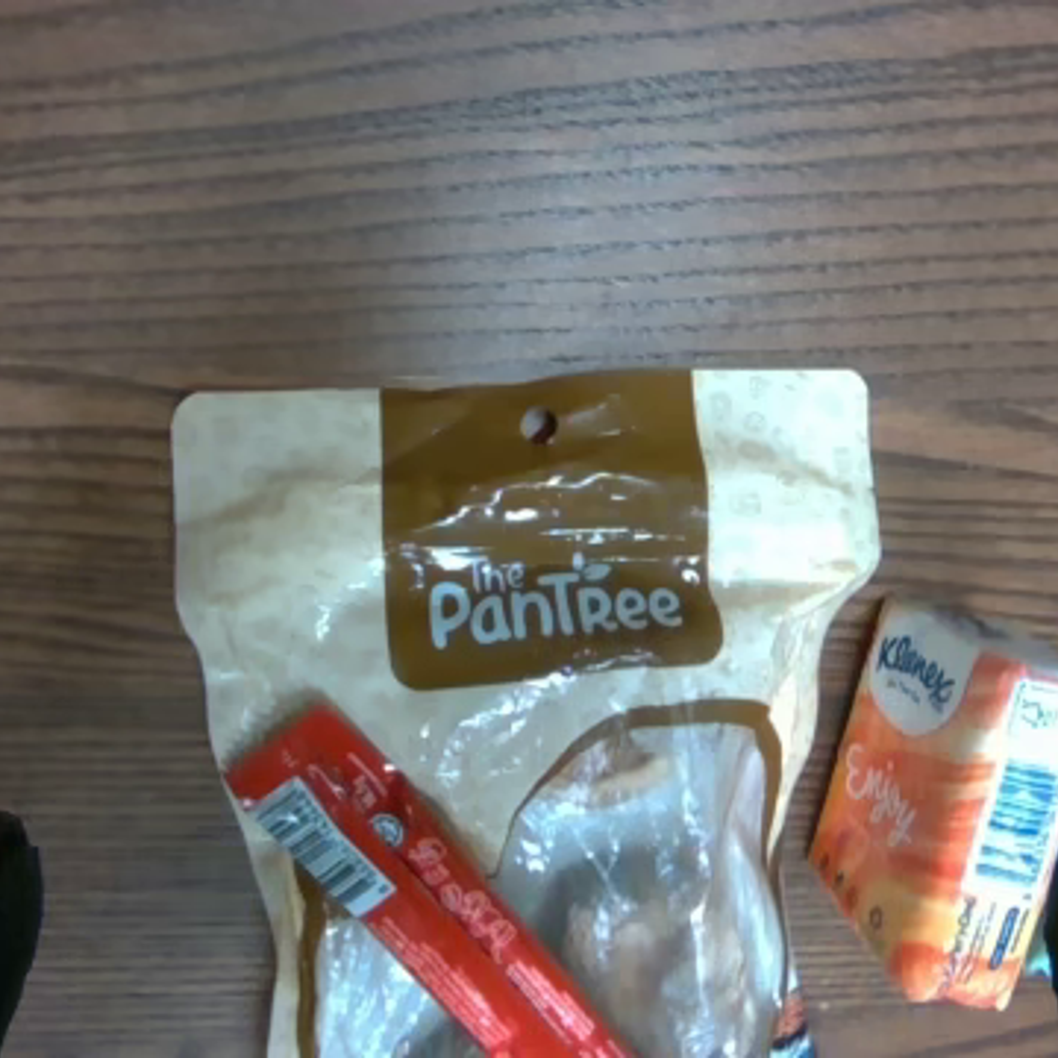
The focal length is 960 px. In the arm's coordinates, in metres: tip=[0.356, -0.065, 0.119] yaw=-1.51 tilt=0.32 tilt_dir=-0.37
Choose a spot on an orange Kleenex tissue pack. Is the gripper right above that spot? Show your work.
Orange Kleenex tissue pack: pixel (980, 715)
Going straight down, the gripper lands at: (458, 610)
Gap right in the image ≈ 0.103 m
Gap up in the image ≈ -0.018 m
Image right, in the arm's axes = (cos(yaw), sin(yaw)) = (cos(-1.51), sin(-1.51)) = (0.061, -0.998)
Image up, in the arm's axes = (-sin(yaw), cos(yaw)) = (0.998, 0.061)
Move = gap right × image right + gap up × image up = 0.103 × (0.061, -0.998) + (-0.018) × (0.998, 0.061) = (-0.012, -0.104) m
Target = tip + move = (0.356, -0.065) + (-0.012, -0.104) = (0.344, -0.169) m
Length of the move = √((-0.012)² + (-0.104)²) = 0.105 m
Lined up (within 0.02 m)? 0.105 ≥ 0.02, so no
